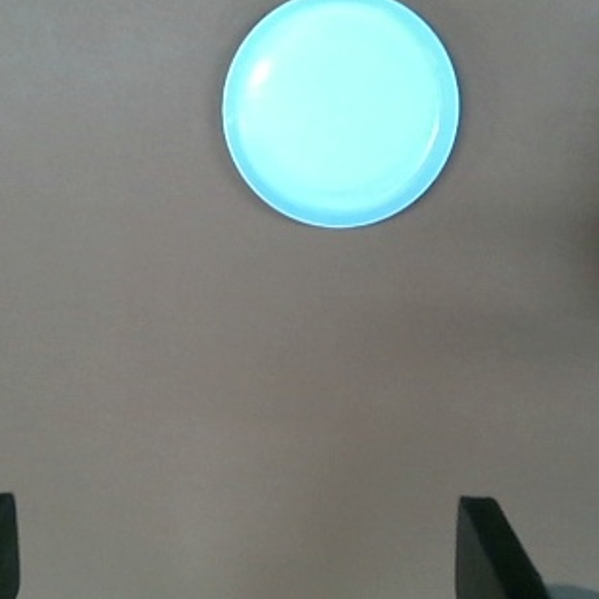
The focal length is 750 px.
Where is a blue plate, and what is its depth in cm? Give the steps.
Position in the image: (339, 103)
Edge pixels: (224, 107), (457, 107)
Size in pixels = 457 - 224 = 233 px
True size ~ 18.5 cm
Depth = focal length * true size / size in pixels = 750 * 18.5 / 233 = 59.5 cm
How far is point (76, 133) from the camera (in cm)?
62.2
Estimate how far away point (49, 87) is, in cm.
61.6
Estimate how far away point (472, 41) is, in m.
0.59
